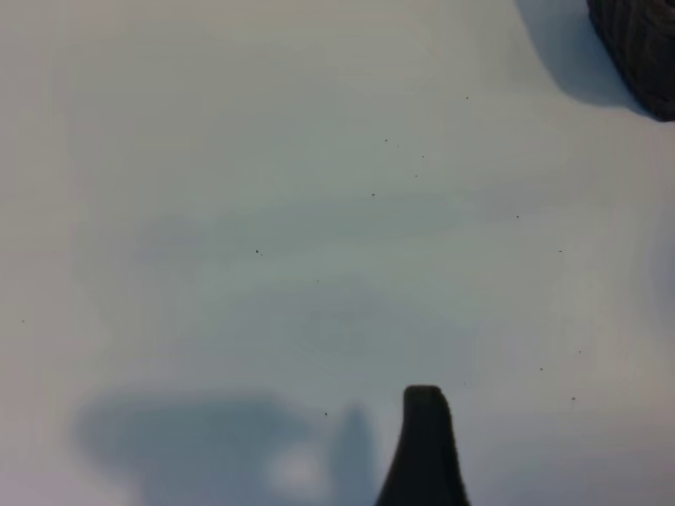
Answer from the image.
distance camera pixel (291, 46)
From the lens, pixel (291, 46) is about 17.5 inches away.
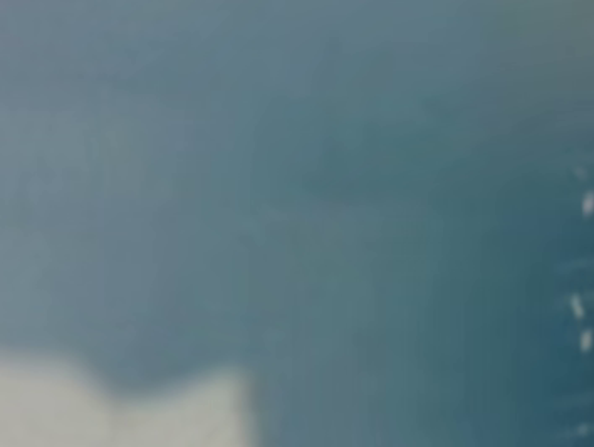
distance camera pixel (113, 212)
From the lens, pixel (113, 212) is about 5.3 inches away.
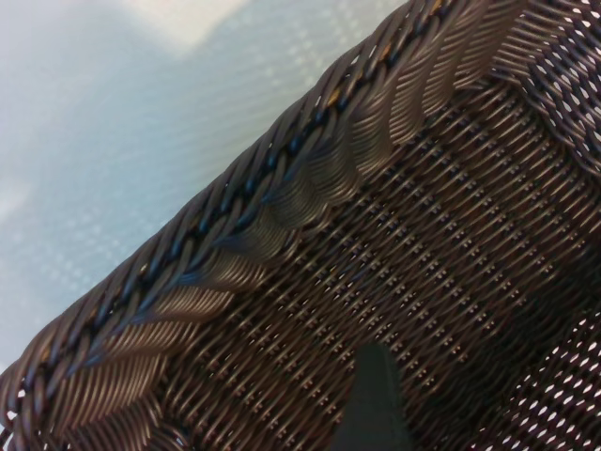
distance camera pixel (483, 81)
From the lens, pixel (483, 81) is about 10.6 inches away.
